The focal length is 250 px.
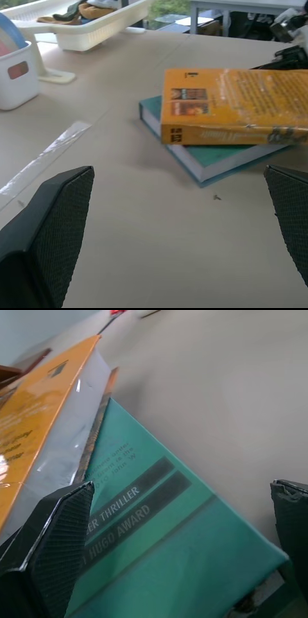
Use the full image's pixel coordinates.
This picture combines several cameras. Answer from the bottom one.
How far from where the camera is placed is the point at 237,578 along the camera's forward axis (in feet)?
0.242

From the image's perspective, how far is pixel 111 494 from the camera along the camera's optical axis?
0.381 feet

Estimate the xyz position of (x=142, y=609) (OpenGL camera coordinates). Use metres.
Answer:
(-0.004, -0.047, -0.081)

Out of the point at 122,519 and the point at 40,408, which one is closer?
the point at 122,519

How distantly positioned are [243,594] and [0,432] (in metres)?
0.169

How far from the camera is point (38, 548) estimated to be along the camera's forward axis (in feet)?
0.200

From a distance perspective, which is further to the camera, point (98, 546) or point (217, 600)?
point (98, 546)

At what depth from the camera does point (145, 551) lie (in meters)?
0.095

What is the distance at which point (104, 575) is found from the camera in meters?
0.094

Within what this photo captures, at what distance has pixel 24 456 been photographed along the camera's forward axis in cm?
12.4

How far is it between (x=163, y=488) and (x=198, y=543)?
1.18 inches

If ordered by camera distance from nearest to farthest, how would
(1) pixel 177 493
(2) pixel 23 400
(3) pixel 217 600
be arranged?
(3) pixel 217 600 < (1) pixel 177 493 < (2) pixel 23 400

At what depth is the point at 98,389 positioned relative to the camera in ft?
0.595

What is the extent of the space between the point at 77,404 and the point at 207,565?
12.1 centimetres

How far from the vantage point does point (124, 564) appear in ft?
0.310

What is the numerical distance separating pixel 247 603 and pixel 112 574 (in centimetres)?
4.7

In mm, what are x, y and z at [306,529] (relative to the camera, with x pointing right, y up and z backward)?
(44, -19, -72)
